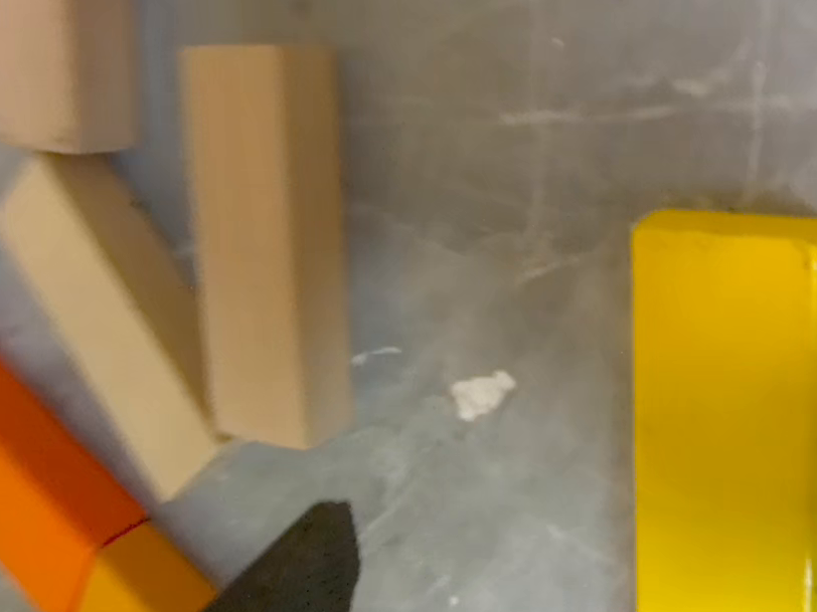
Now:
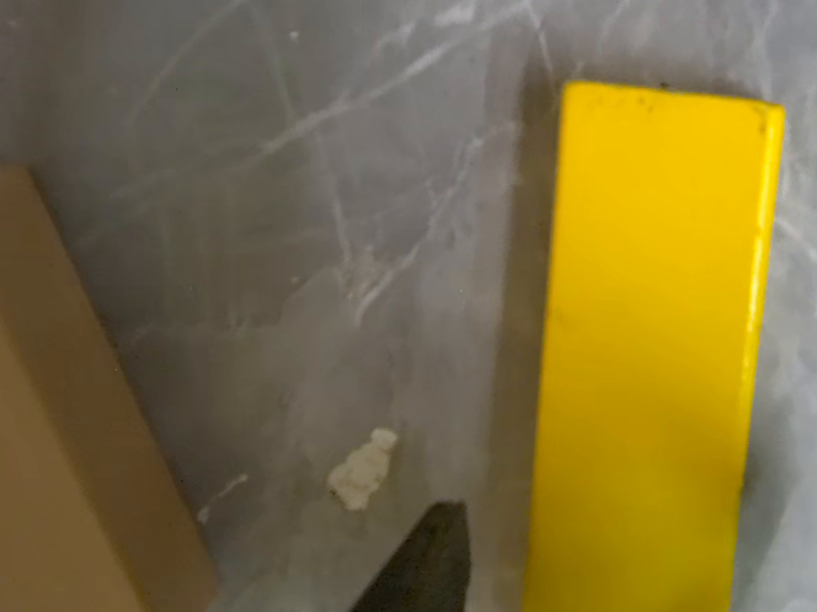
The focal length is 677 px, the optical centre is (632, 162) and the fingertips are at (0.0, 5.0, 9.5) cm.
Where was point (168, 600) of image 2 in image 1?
[319, 410]
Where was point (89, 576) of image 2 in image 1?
[275, 368]
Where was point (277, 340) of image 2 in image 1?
[455, 265]
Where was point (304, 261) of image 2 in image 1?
[497, 219]
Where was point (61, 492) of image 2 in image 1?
[278, 303]
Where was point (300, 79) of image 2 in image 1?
[549, 79]
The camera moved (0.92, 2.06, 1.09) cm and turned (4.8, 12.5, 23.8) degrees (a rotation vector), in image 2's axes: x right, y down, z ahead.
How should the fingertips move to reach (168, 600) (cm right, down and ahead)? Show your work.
Same point in image 1: (319, 410)
Lens distortion: small
Without the rotation = (319, 410) rotated by (-4.8, -12.5, -23.8) degrees = (271, 669)
Parallax in x = 271 - 168 = 103 px
Pixels from centre = 271 - 632 = -361 px
Depth = (focal length * move right - pixels from centre * move ahead) / parallax = (677 * 0.92 - (-361) * 1.09) / 103 = (622.84 - (-393.49)) / 103 = 1016.33 / 103 = 9.9 cm
Right of the camera ~ -6.8 cm
Down from the camera ~ 6.0 cm
From the fingertips = (right, down, depth) - fingertips = (-6.8, 6.0, 9.9) - (0.0, 5.0, 9.5) = (-6.8, 1.0, 0.4) cm
Between the fingers? no
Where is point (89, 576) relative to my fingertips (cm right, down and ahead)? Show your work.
Same point in image 1: (275, 368)
Lens distortion: small
Without the rotation = (275, 368) rotated by (-4.8, -12.5, -23.8) degrees = (199, 651)
Parallax in x = 199 - 89 = 110 px
Pixels from centre = 199 - 632 = -433 px
Depth = (focal length * move right - pixels from centre * move ahead) / parallax = (677 * 0.92 - (-433) * 1.09) / 110 = (622.84 - (-471.97)) / 110 = 1094.81 / 110 = 10.0 cm
Right of the camera ~ -8.1 cm
Down from the camera ~ 5.8 cm
From the fingertips = (right, down, depth) - fingertips = (-8.1, 5.8, 10.0) - (0.0, 5.0, 9.5) = (-8.1, 0.8, 0.5) cm
Between the fingers? no
